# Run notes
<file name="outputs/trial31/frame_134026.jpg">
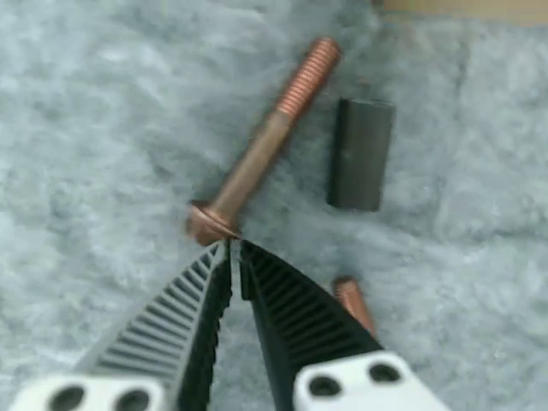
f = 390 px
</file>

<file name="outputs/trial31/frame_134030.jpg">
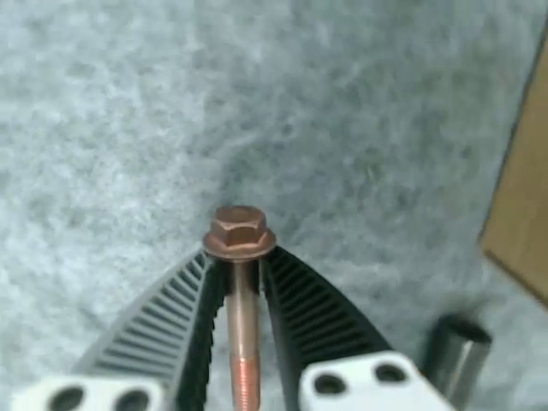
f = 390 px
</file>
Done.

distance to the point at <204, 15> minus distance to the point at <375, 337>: 0.03 m
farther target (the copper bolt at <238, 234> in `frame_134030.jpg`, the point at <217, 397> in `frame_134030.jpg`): The point at <217, 397> in `frame_134030.jpg`
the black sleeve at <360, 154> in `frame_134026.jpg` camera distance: 0.13 m
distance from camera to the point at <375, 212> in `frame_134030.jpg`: 0.13 m
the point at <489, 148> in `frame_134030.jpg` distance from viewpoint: 0.13 m
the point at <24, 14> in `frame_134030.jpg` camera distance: 0.11 m
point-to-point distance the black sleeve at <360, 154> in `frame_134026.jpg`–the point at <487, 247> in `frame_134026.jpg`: 0.07 m
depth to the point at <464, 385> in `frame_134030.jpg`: 0.14 m
